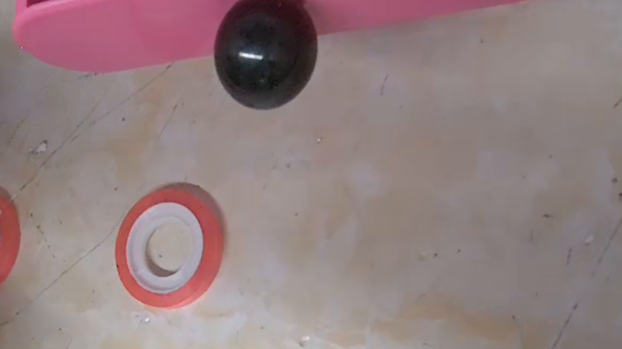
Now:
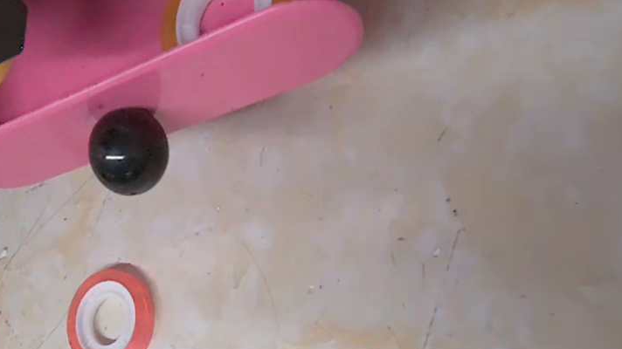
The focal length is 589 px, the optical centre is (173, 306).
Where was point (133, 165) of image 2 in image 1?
[270, 70]
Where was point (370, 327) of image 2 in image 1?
[490, 312]
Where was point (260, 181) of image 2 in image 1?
[378, 115]
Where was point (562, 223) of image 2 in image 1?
out of view
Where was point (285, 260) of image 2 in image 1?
[395, 215]
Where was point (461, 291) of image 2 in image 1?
[611, 291]
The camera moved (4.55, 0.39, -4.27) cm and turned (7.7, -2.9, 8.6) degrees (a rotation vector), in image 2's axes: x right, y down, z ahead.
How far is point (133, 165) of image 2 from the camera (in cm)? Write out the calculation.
In image 1: (270, 70)
Lens distortion: small, but non-square pixels can throw off triangulation
Depth: about 21.8 cm
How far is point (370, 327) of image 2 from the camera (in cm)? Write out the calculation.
In image 1: (490, 312)
Lens distortion: small
Without the rotation = (490, 312) rotated by (-7.7, 2.9, -8.6) degrees = (534, 341)
Shift in x = 534 - 370 = 164 px
Pixels from centre = 534 - 173 = 361 px
Depth = (focal length * move right - pixels from centre * move ahead) / shift = (589 * 4.55 - 361 * (-4.27)) / 164 = (2679.95 - (-1541.47)) / 164 = 4221.42 / 164 = 25.7 cm
